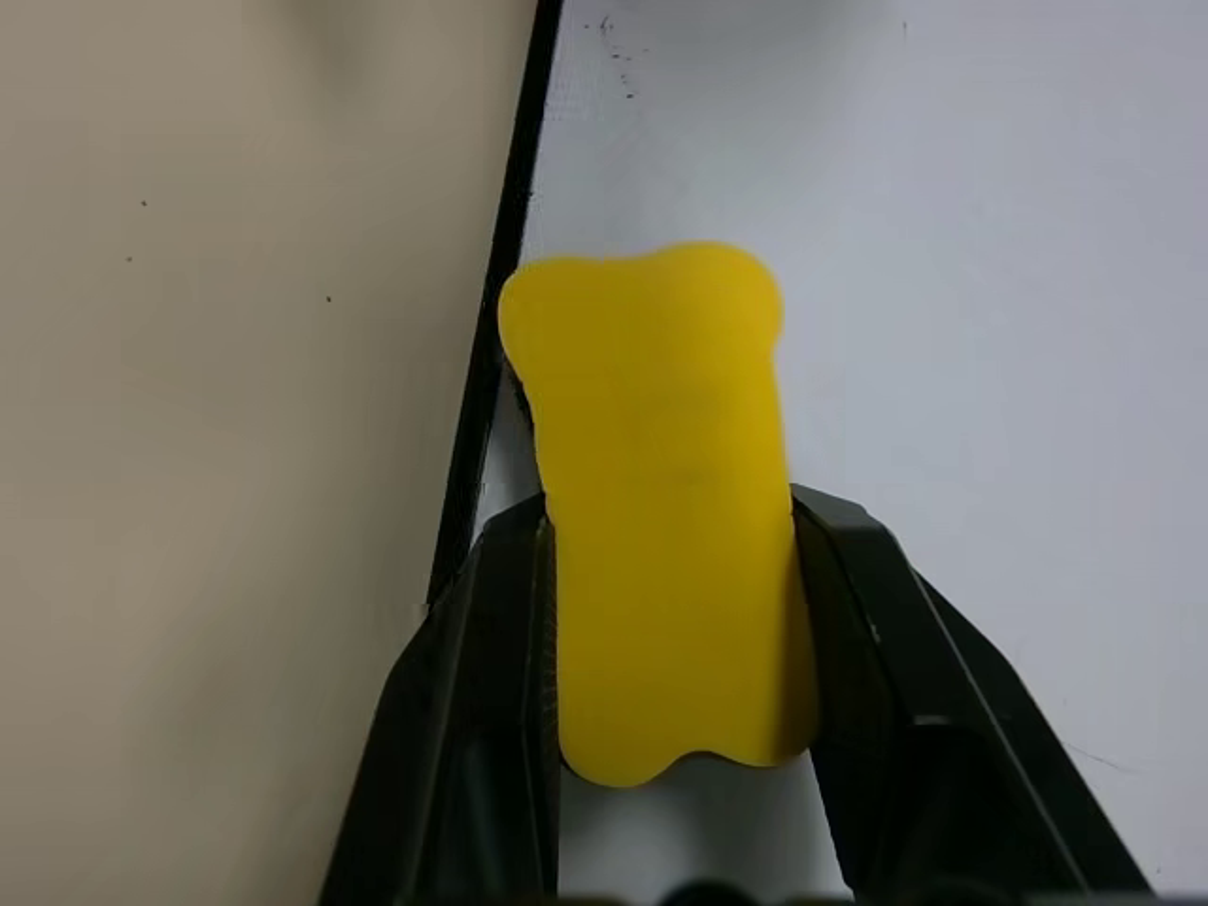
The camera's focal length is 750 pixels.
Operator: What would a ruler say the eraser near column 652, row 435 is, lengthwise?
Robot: roughly 0.060 m
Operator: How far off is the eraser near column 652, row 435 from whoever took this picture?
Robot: roughly 0.087 m
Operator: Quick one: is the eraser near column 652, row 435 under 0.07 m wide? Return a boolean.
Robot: true
